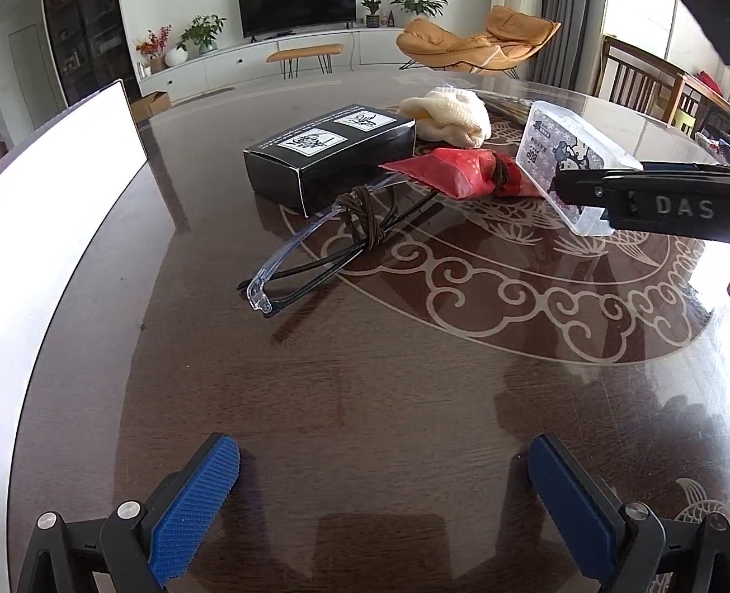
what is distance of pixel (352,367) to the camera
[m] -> 0.132 metres
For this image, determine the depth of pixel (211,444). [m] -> 0.095 metres
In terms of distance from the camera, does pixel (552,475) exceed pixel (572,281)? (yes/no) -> no
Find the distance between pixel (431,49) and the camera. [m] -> 1.472 metres
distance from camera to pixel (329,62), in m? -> 2.115 metres
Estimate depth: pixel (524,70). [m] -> 2.107 metres
